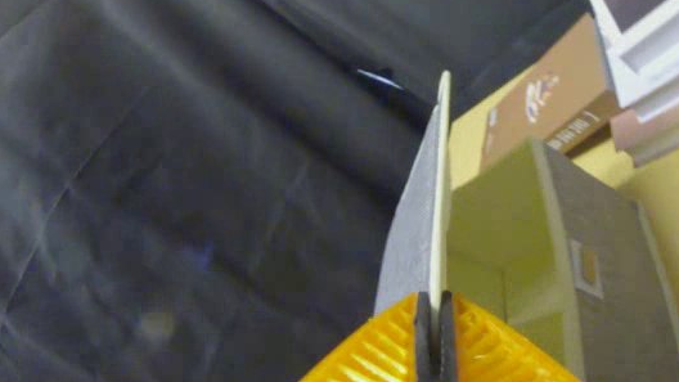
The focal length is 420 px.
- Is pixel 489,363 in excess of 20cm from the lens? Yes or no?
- no
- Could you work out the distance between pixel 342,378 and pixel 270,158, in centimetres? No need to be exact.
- 83cm
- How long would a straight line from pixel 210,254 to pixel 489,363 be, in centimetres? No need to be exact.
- 74cm
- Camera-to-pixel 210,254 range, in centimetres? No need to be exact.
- 77cm
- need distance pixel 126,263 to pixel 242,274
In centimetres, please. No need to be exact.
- 22cm
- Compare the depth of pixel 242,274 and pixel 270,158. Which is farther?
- pixel 270,158
